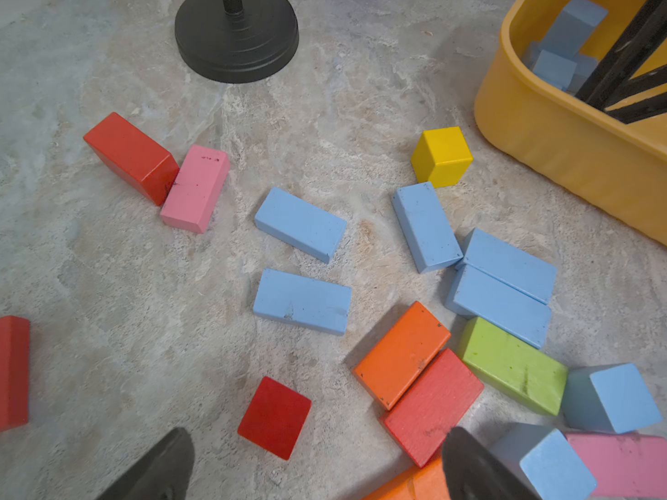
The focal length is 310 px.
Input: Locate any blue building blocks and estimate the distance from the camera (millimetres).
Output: (302, 301), 187 millimeters
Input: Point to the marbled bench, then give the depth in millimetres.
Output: (36, 214), 209 millimeters
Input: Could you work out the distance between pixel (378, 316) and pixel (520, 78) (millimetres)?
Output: 168 millimeters
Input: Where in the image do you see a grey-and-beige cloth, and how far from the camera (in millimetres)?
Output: I can't tell, because I don't see any grey-and-beige cloth.
